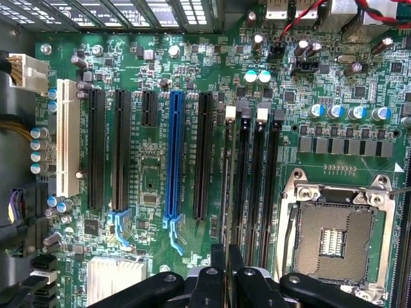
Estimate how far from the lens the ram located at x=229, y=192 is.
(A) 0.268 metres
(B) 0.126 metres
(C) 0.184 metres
C
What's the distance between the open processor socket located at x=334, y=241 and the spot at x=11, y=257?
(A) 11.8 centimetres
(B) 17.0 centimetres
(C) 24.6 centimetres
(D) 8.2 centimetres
C
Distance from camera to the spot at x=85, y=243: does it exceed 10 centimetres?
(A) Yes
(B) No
A
